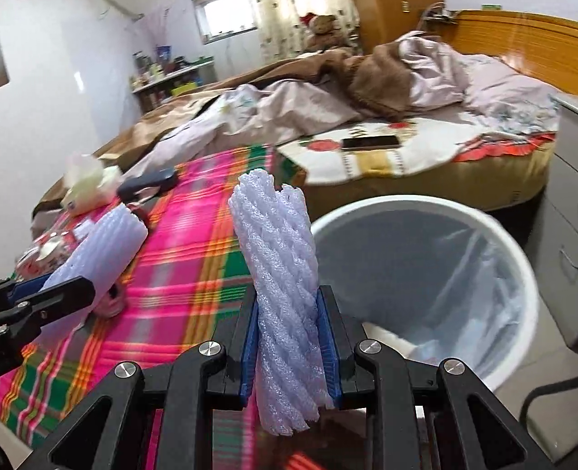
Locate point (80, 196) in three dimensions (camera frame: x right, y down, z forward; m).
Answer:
(-0.445, -0.079, 0.474)

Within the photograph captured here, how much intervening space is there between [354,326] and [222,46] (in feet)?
9.467

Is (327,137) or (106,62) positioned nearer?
(327,137)

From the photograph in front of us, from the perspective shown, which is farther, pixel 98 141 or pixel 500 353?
pixel 98 141

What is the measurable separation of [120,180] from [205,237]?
1.201 ft

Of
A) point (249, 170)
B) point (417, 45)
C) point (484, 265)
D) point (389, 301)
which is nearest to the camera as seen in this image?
point (484, 265)

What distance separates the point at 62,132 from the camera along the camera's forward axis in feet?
4.324

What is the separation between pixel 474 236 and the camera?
25.3cm

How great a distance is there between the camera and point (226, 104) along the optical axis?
2.458 feet

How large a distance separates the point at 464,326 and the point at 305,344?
0.275 metres

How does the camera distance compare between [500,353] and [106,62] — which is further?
[106,62]

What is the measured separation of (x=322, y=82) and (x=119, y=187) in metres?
0.678

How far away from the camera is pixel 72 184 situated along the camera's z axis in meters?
0.475

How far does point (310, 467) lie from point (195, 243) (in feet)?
0.915

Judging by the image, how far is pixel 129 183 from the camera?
19.09 inches

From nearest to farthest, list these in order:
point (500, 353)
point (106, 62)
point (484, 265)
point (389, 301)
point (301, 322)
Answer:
point (301, 322), point (500, 353), point (484, 265), point (389, 301), point (106, 62)

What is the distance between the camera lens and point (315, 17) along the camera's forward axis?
194.0 centimetres

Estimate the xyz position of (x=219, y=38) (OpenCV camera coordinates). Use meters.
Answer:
(-0.668, -1.888, 2.162)

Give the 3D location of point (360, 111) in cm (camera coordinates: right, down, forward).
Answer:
(23.1, -39.6, 82.2)

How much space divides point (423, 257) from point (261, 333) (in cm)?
27.0

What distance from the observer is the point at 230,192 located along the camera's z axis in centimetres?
40.4

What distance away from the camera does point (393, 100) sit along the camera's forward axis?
793mm

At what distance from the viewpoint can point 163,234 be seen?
360mm
